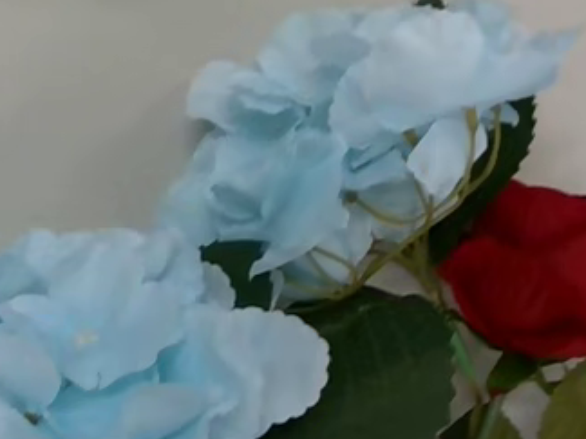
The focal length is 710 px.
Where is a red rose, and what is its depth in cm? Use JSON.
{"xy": [541, 273], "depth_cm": 24.4}
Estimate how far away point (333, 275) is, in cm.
23.9
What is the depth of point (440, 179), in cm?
22.6
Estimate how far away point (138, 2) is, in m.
0.268
